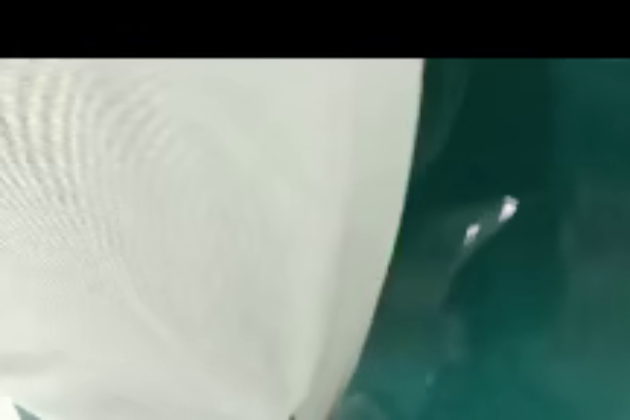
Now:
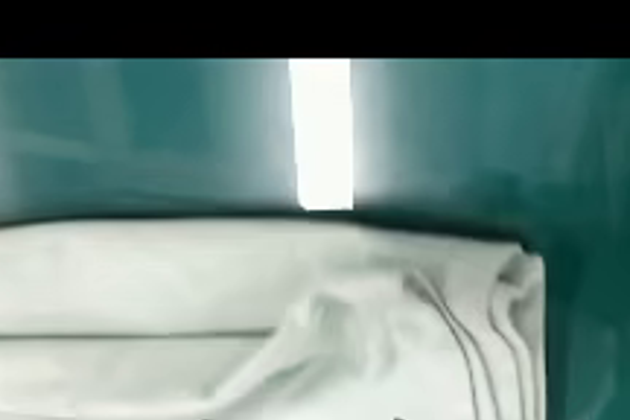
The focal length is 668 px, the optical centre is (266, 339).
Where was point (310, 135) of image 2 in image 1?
out of view
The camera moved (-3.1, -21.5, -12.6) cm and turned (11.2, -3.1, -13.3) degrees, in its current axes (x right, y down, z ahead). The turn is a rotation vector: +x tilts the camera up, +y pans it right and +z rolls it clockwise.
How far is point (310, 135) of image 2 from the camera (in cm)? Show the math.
In image 1: out of view, so can't triangulate
Depth ≈ 23.5 cm
